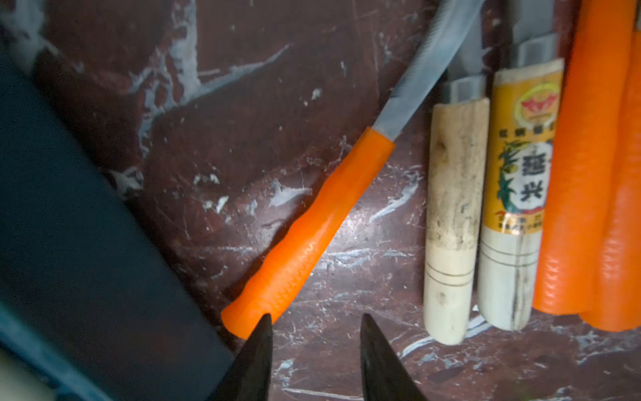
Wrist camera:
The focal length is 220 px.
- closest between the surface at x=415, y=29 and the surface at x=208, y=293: The surface at x=415, y=29.
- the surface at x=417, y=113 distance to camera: 0.109 metres.
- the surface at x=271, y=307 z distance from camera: 0.128 metres.
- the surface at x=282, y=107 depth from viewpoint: 0.110 metres.
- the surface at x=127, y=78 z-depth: 0.108 metres.
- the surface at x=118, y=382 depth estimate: 0.085 metres.
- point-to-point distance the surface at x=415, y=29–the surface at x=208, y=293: 0.186 metres.
